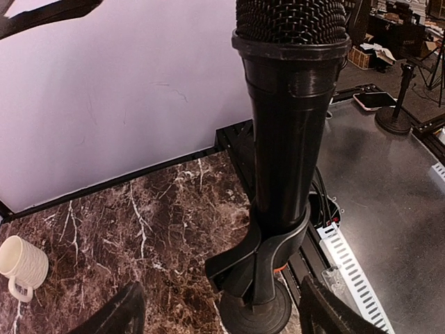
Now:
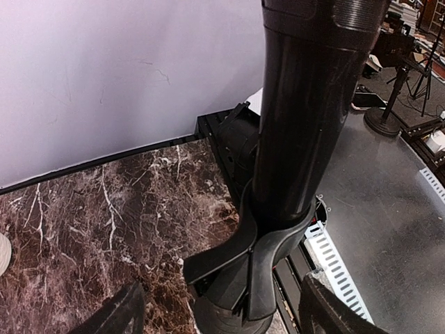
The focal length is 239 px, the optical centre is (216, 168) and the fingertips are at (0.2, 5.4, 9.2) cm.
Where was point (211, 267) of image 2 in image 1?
[225, 265]
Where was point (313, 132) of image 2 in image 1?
[293, 164]
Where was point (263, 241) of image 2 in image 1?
[265, 244]
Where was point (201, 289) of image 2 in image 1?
[219, 283]
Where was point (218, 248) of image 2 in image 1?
[231, 250]
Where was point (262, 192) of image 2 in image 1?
[263, 206]
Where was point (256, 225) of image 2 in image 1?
[260, 231]
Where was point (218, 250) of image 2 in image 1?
[231, 252]
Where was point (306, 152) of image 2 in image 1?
[290, 177]
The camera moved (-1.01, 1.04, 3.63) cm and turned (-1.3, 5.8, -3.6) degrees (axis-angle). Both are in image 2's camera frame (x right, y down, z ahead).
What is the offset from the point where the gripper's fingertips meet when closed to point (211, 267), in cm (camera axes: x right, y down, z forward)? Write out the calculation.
Same point in image 1: (225, 265)
Lens distortion: small
Without the rotation = (225, 265) rotated by (1.3, -5.8, 3.6) degrees = (195, 259)
Disparity in x = 195 − 211 = -16 px
Pixels from centre = 195 − 216 = -21 px
Depth = (focal length × move right − pixels from centre × move ahead) ÷ disparity = (239 × (-1.01) − (-21) × 3.63) ÷ (-16) = (-241.39 − (-76.23)) ÷ (-16) = -165.16 ÷ (-16) = 10.3 cm
Right of the camera ≈ -0.2 cm
Down from the camera ≈ 4.5 cm
From the fingertips = (right, down, depth) − fingertips = (-0.2, 4.5, 10.3) − (0.2, 5.4, 9.2) = (-0.4, -0.9, 1.1) cm
Between the fingers? maybe
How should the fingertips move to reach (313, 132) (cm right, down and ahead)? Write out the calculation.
Same point in image 1: (293, 164)
Lens distortion: small
Without the rotation = (293, 164) rotated by (1.3, -5.8, 3.6) degrees = (267, 163)
Disparity in x = 267 − 313 = -46 px
Pixels from centre = 267 − 216 = 51 px
Depth = (focal length × move right − pixels from centre × move ahead) ÷ disparity = (239 × (-1.01) − 51 × 3.63) ÷ (-46) = (-241.39 − 185.13) ÷ (-46) = -426.52 ÷ (-46) = 9.3 cm
Right of the camera ≈ 4.0 cm
Down from the camera ≈ -1.5 cm
From the fingertips = (right, down, depth) − fingertips = (4.0, -1.5, 9.3) − (0.2, 5.4, 9.2) = (3.8, -6.9, 0.1) cm
Between the fingers? no
